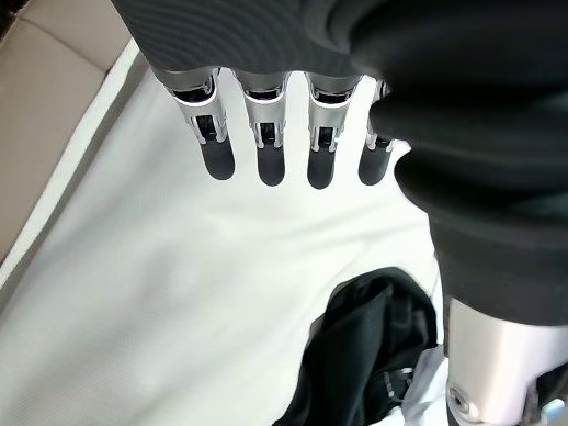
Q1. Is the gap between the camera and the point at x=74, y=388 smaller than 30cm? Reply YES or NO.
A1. YES.

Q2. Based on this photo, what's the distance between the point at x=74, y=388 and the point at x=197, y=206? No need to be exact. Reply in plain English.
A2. Around 14cm.

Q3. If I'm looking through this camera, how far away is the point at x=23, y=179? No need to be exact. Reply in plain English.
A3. About 28cm from the camera.

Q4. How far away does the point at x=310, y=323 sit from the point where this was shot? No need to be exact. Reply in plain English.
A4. About 26cm from the camera.

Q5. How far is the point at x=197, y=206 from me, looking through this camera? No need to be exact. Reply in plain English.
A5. I'd say 24cm.

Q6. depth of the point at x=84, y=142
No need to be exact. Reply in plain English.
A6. Approximately 30cm.

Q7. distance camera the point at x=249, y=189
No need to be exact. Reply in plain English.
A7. I'd estimate 25cm.

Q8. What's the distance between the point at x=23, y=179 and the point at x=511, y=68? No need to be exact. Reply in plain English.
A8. Best guess: 33cm.

